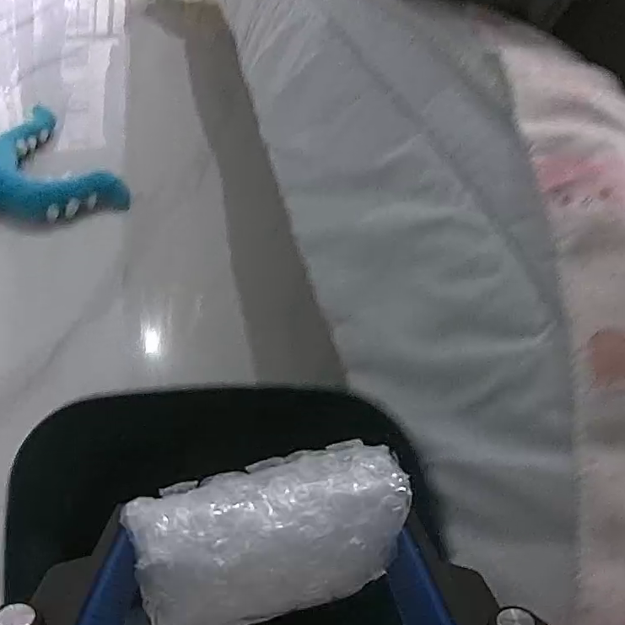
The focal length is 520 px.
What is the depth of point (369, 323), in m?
0.360
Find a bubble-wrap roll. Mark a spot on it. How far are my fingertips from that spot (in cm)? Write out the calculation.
Where the fingertips would meet: at (263, 522), depth ≈ 13.1 cm
Bubble-wrap roll: at (283, 536), depth ≈ 10.8 cm
Ahead = object depth - fingertip depth = 10.8 - 13.1 = -2.3 cm
Right of the fingertips ≈ 0.4 cm
Down from the fingertips ≈ -0.3 cm
Distance = √(ahead² + right² + down²) = √((-2.3)² + 0.4² + (-0.3)²) = 2.4 cm
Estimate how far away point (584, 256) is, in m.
0.197
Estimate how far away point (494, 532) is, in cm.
23.5
